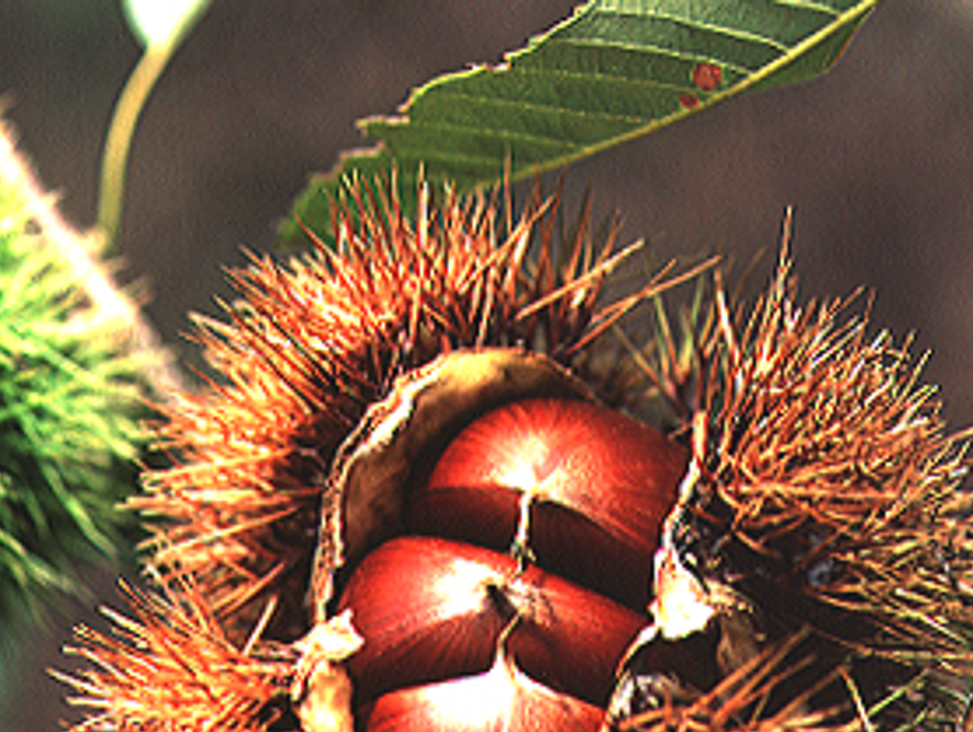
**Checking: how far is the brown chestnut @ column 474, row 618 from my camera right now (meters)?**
0.169 m

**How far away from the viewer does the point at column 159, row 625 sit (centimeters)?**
17.7 cm

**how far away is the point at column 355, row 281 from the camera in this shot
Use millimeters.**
182 mm

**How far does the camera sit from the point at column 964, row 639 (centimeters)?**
17.1 cm

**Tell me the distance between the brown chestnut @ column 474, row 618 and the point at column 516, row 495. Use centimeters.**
1.3 cm

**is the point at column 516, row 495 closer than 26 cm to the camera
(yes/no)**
yes

